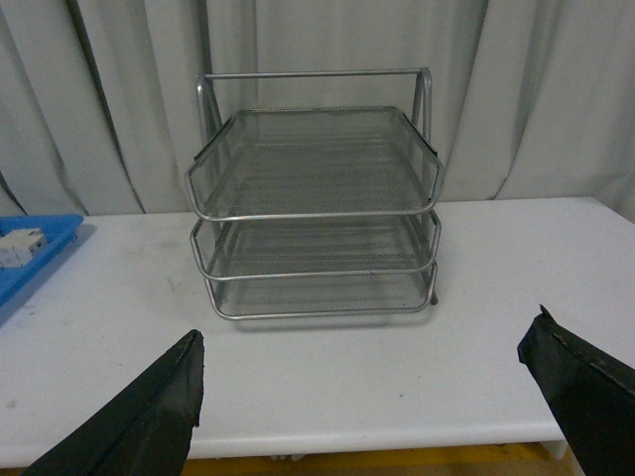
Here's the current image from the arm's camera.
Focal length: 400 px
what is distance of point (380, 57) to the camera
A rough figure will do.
The camera is 62 cm from point (380, 57).

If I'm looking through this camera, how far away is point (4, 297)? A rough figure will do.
It's roughly 55 cm from the lens.

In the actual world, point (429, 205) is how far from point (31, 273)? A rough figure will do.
My estimate is 59 cm.

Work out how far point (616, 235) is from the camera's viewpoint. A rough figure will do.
Depth: 65 cm.

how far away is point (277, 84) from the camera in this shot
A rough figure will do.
Looks like 64 cm.

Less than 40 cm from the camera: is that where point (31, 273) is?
no

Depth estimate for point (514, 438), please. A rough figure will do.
It's roughly 37 cm from the lens.

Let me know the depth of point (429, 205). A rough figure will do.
Somewhere near 39 cm.

